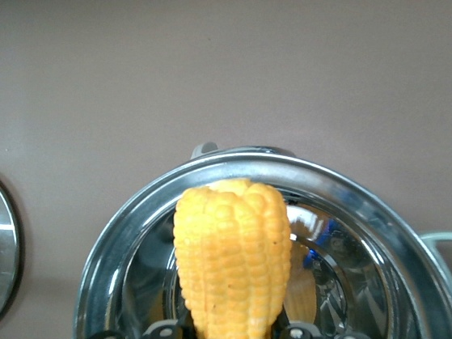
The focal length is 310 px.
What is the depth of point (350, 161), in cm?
30.0
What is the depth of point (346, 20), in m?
0.306
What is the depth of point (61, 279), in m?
0.375
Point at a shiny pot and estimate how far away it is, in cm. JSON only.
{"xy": [389, 234], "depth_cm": 15.4}
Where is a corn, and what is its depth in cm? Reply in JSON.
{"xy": [234, 260], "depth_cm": 11.5}
